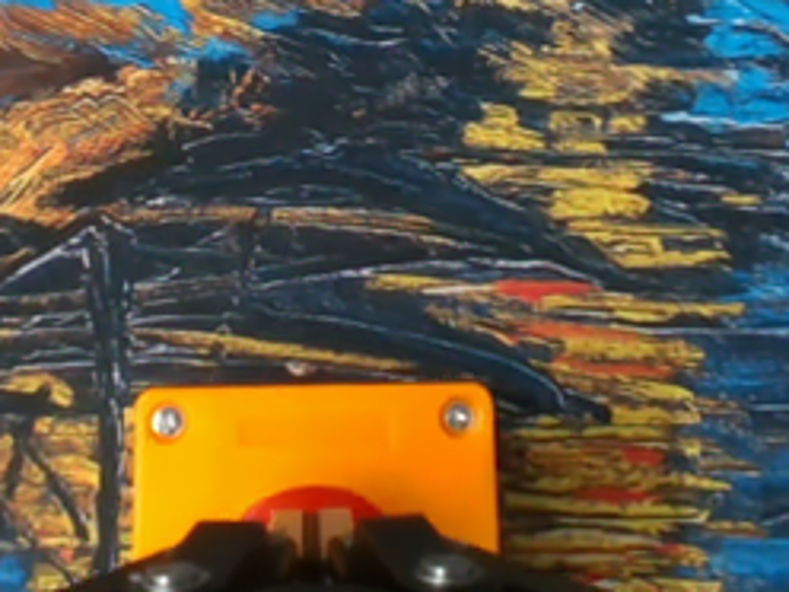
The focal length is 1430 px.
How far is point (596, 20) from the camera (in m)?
0.367
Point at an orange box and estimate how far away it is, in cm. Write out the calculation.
Location: (386, 440)
Edge pixels: (134, 470), (494, 467)
Apparent span = √((494 - 134)² + (470 - 467)²) = 360 px
Physical span ≈ 7.1 cm
Distance from the camera = focal length × physical span / apparent span = 1430 × 7.1 / 360 = 28.2 cm
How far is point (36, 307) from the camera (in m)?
0.349
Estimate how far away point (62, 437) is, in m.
0.344
